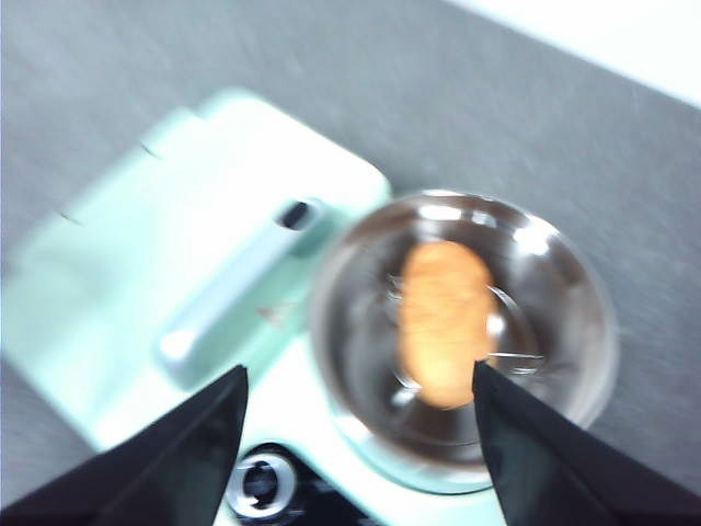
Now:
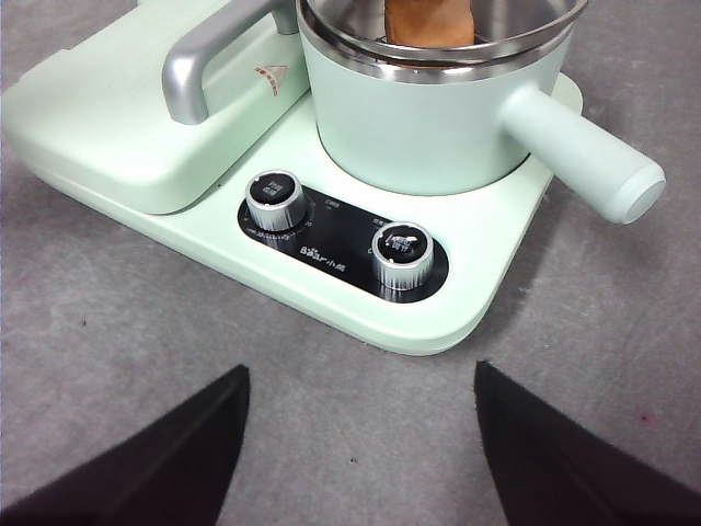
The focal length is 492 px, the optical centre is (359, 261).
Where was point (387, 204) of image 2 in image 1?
[376, 496]
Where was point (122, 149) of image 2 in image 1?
[108, 413]
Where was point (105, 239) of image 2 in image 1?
hidden
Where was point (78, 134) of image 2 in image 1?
[66, 378]
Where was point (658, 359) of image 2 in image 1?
out of view
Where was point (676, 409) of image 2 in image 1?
out of view
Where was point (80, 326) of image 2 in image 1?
out of view
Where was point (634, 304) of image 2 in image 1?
out of view
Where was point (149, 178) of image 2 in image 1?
hidden
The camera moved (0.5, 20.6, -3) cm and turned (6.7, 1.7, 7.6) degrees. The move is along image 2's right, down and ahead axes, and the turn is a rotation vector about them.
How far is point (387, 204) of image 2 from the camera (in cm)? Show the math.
In image 1: (376, 496)
Lens distortion: small
Corrected for the turn = (376, 496) rotated by (-6.7, -1.7, -7.6) degrees = (399, 567)
Parallax in y = 567 - 204 = 363 px
Pixels from centre = 567 - 261 = 306 px
Depth = (focal length × move down - pixels from centre × move ahead) / parallax = (492 × 20.6 - 306 × (-3)) / 363 = (10135.2 - (-918)) / 363 = 11053.2 / 363 = 30.4 cm
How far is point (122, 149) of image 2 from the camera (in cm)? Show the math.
In image 1: (108, 413)
Lens distortion: small
Corrected for the turn = (108, 413) rotated by (-6.7, -1.7, -7.6) degrees = (104, 517)
Parallax in y = 517 - 149 = 368 px
Pixels from centre = 517 - 261 = 256 px
Depth = (focal length × move down - pixels from centre × move ahead) / parallax = (492 × 20.6 - 256 × (-3)) / 368 = (10135.2 - (-768)) / 368 = 10903.2 / 368 = 29.6 cm
